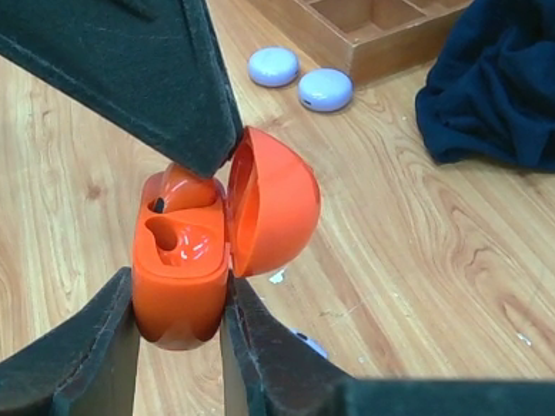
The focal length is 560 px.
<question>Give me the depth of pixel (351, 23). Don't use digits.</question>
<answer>sixty centimetres</answer>
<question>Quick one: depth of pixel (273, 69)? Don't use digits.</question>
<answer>fifty-four centimetres</answer>
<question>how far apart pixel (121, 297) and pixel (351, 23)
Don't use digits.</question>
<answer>fifty-four centimetres</answer>
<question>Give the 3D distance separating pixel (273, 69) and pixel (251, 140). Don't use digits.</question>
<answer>forty-four centimetres</answer>
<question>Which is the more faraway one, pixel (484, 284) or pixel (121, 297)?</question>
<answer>pixel (484, 284)</answer>
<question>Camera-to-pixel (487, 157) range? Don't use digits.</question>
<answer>forty-eight centimetres</answer>
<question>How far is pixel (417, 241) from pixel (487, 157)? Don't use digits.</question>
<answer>eleven centimetres</answer>
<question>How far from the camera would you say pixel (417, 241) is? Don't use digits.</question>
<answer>forty-two centimetres</answer>
